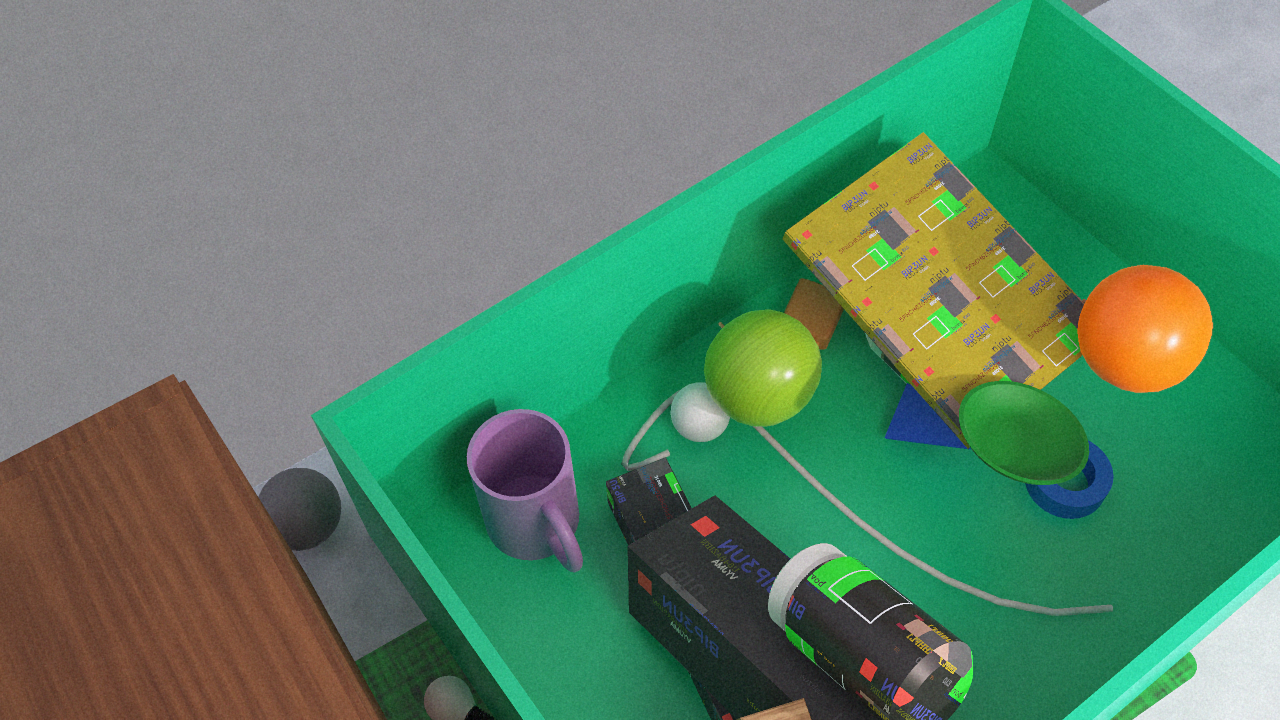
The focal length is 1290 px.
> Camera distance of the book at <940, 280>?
862 mm
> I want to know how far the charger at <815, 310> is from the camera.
972 mm
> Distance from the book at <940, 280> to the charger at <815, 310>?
131 mm
